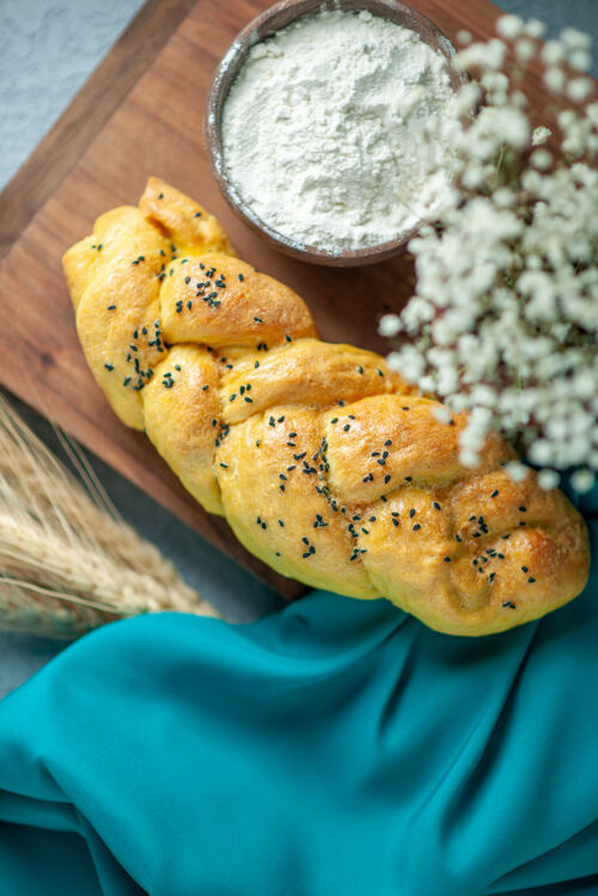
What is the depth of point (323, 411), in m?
0.772
